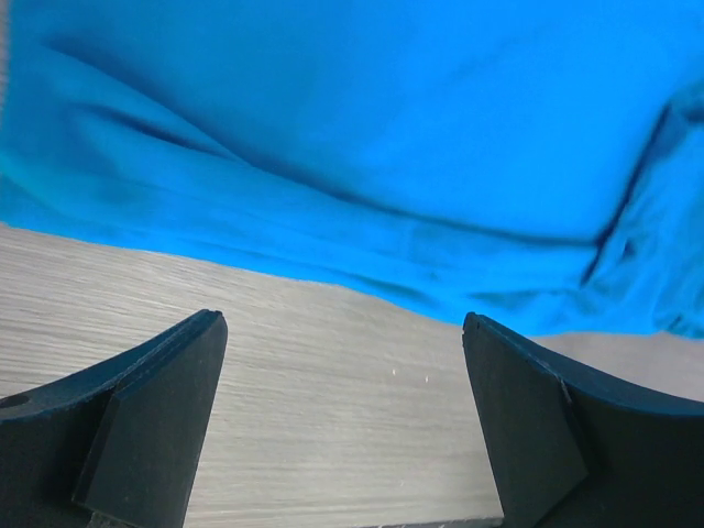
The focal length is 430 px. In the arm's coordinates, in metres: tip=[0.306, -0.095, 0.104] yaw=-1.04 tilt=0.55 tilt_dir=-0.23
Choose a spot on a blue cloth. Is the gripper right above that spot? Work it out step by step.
Blue cloth: at (448, 158)
Spot straight below the gripper: (282, 233)
Offset right in the image ≈ 0.100 m
Offset up in the image ≈ 0.025 m
Image right, in the arm's axes = (cos(yaw), sin(yaw)) = (cos(-1.04), sin(-1.04)) = (0.506, -0.862)
Image up, in the arm's axes = (-sin(yaw), cos(yaw)) = (0.862, 0.506)
Move = offset right · image right + offset up · image up = 0.100 · (0.506, -0.862) + 0.025 · (0.862, 0.506) = (0.072, -0.074) m
New position = tip + move = (0.306, -0.095) + (0.072, -0.074) = (0.378, -0.169) m
Distance to move = √(0.072² + (-0.074)²) = 0.103 m
Lined up (within 0.02 m)? 0.103 ≥ 0.02, so no
